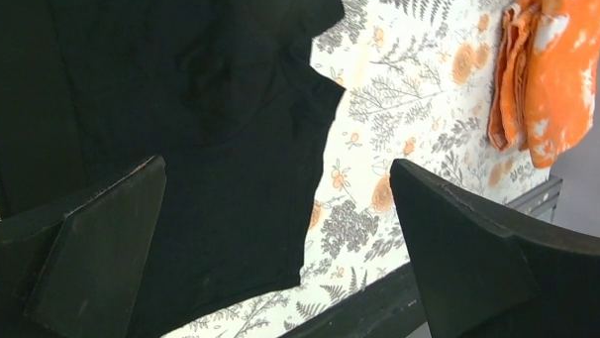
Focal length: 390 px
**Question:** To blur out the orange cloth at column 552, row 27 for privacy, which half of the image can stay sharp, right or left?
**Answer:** left

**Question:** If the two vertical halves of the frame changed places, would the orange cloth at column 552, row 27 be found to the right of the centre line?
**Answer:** no

